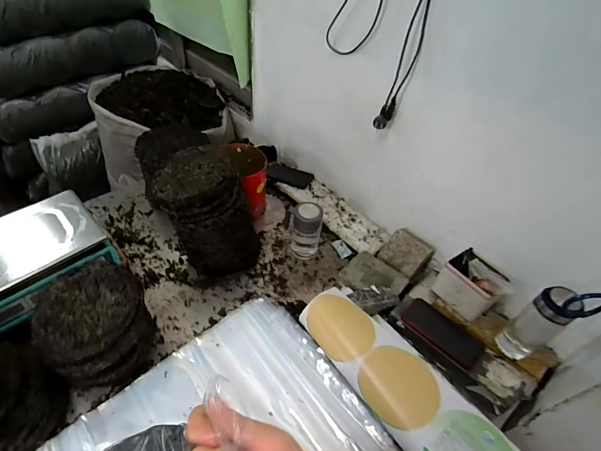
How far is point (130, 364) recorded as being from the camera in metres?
0.691

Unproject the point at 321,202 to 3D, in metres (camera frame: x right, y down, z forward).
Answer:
(0.063, -0.075, 1.121)

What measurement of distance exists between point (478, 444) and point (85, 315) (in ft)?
2.515

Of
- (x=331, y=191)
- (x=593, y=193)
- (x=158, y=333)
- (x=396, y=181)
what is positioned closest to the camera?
(x=593, y=193)

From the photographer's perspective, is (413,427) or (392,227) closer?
(413,427)

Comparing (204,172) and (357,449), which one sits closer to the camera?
(357,449)

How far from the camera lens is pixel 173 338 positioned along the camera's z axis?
0.794m

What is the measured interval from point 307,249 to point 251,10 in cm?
76.0

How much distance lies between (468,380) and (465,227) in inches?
14.44

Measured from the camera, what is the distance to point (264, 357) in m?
0.779

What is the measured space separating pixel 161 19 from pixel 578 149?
5.459 ft

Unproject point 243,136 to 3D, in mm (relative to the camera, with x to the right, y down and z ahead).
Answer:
(-245, -373, 1429)

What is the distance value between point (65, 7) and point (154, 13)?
37.2cm

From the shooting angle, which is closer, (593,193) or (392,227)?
(593,193)

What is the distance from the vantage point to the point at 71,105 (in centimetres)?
155.3

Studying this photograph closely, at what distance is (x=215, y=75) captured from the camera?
1478 mm

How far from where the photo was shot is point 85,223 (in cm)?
79.9

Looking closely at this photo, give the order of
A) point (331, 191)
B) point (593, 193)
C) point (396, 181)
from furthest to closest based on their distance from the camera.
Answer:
1. point (331, 191)
2. point (396, 181)
3. point (593, 193)

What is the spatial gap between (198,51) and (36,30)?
67.4 cm

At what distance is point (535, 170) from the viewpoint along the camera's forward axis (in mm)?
806

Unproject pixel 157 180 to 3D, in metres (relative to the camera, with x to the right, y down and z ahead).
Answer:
(-0.356, -0.111, 0.812)

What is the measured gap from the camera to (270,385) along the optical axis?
744mm

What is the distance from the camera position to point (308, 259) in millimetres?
1012
